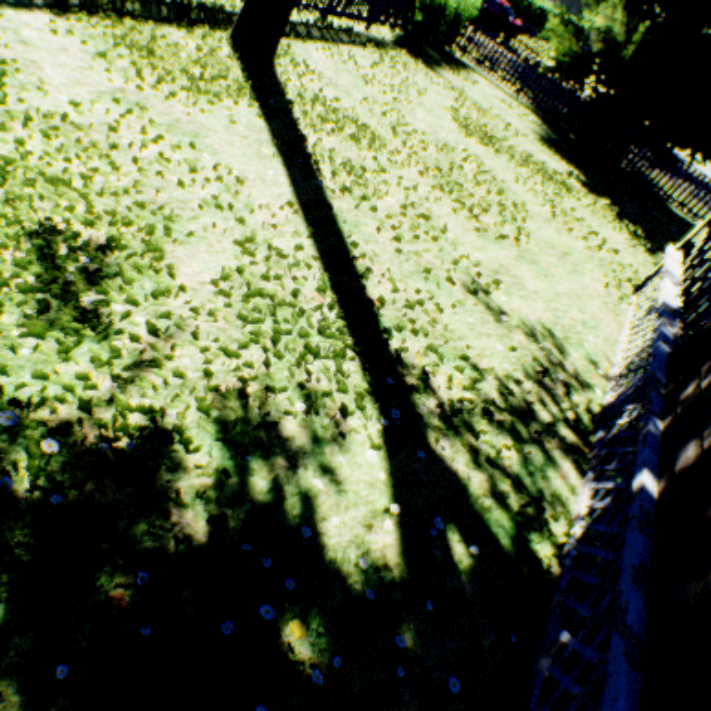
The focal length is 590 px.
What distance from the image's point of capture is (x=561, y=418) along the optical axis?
6.53m

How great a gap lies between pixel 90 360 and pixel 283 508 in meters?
1.62

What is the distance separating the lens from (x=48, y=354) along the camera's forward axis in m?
3.71

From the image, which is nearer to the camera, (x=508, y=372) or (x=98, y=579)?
(x=98, y=579)

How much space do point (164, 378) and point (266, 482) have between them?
1.03 metres

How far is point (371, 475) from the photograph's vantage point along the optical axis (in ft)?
14.7

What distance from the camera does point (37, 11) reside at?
7006 mm

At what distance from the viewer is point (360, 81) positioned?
1212cm

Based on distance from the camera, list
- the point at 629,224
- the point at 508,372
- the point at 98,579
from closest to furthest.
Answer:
the point at 98,579, the point at 508,372, the point at 629,224

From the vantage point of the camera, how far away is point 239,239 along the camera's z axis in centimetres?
578

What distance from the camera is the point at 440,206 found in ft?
30.4

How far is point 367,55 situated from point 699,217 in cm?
1264

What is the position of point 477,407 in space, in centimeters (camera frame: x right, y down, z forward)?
(118, 50, 585)

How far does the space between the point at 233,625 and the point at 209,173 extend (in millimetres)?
4822

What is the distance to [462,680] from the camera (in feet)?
12.2

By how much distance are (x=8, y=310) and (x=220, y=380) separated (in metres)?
1.50

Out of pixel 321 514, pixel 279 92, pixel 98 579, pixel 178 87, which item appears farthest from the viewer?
pixel 279 92

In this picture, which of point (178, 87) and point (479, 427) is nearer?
point (479, 427)

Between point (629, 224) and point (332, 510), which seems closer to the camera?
point (332, 510)

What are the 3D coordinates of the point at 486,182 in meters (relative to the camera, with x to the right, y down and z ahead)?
(2.50, -3.35, 11.24)

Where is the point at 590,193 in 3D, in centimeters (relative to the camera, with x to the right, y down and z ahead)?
(609, -425, 1538)

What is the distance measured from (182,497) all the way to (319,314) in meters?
2.49

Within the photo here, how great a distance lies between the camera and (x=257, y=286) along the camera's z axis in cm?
532
